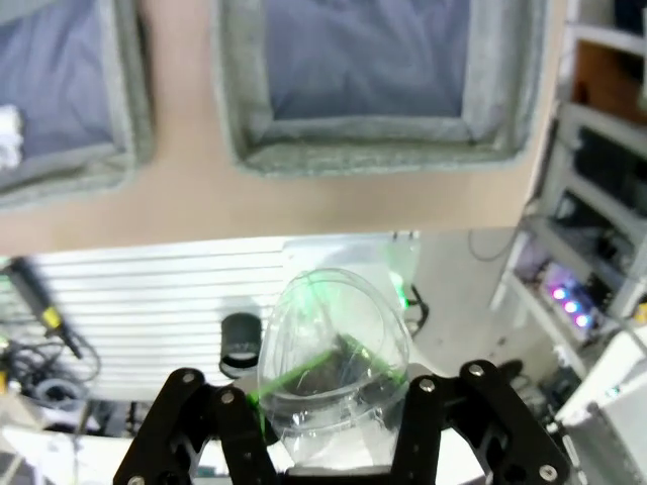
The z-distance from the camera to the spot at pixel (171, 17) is 269 mm.
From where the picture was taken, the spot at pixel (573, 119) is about 1184 mm away.
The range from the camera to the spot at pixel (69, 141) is 307 mm.
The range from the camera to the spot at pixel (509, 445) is 80 mm.
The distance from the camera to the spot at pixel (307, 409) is 103 mm.
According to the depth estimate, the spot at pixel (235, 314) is 664 mm from the camera.
